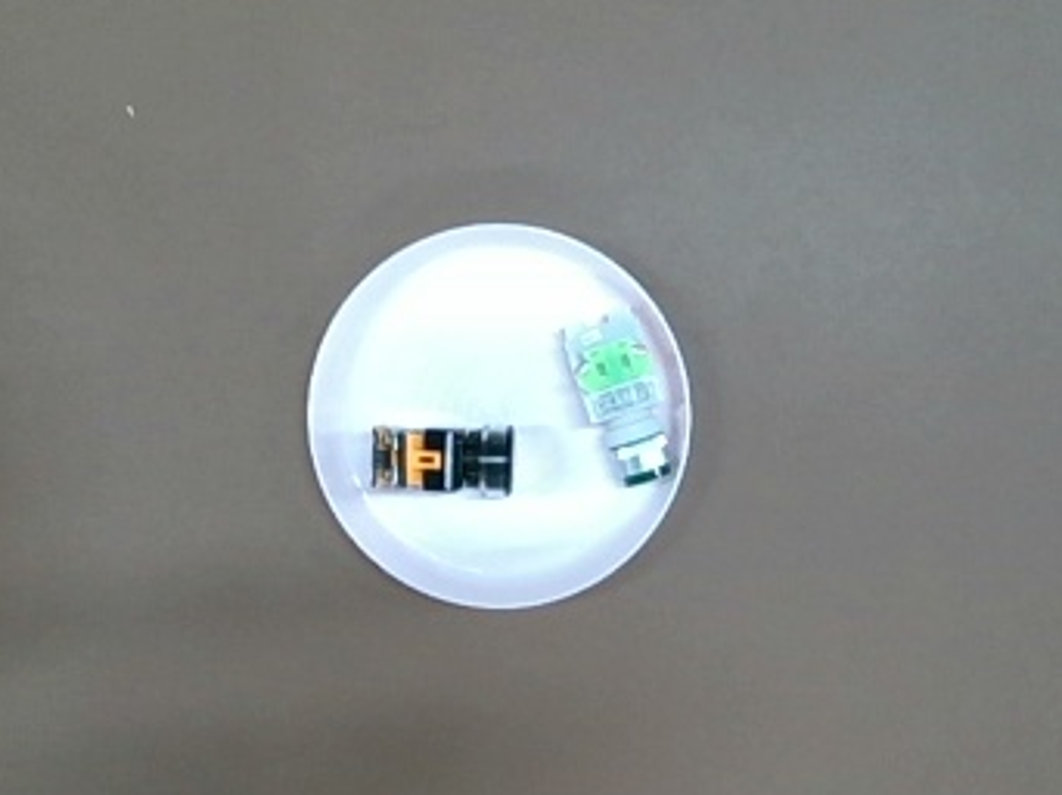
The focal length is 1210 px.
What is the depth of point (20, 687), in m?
0.62
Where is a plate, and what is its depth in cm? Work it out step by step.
Location: (448, 336)
Opposite edges: (308, 416), (690, 416)
Apparent span = 690 - 308 = 382 px
Actual span ≈ 18.4 cm
Distance = focal length × actual span / apparent span = 1210 × 18.4 / 382 = 58.3 cm
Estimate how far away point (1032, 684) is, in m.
0.60
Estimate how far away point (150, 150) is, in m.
0.58
